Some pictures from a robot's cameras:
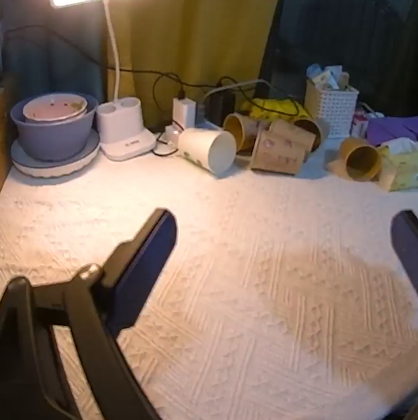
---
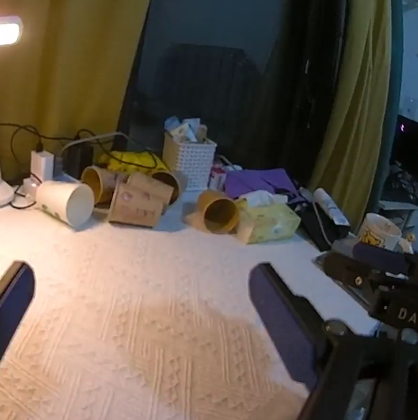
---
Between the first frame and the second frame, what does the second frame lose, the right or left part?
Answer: left
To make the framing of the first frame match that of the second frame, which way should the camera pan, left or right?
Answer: right
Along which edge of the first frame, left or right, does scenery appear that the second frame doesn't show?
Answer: left
